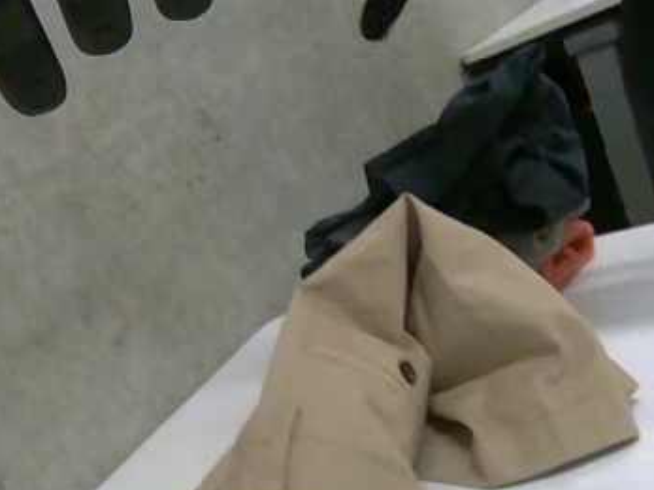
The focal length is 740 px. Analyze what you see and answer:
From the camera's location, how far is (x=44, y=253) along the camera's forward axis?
0.75m

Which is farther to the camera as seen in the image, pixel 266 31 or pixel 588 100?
pixel 588 100

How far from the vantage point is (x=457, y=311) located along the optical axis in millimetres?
499

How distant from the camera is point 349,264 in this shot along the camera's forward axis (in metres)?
0.50

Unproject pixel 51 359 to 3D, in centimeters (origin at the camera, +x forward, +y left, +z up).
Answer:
(72.4, 27.2, -11.3)

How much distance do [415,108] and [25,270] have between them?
0.96 m

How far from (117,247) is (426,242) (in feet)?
1.42

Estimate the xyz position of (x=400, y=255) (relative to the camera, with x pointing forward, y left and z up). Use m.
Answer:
(0.508, -0.050, -0.007)

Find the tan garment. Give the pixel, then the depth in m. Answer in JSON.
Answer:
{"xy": [379, 421], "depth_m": 0.437}

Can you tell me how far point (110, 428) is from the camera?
75.9cm

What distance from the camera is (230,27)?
3.536ft

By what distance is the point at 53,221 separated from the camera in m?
0.76

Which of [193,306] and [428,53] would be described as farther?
[428,53]

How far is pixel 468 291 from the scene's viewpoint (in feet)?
1.63

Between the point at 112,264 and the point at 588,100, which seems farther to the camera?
the point at 588,100

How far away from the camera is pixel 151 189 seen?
88.2 centimetres

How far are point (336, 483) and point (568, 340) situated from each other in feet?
0.63

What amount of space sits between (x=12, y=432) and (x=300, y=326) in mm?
358
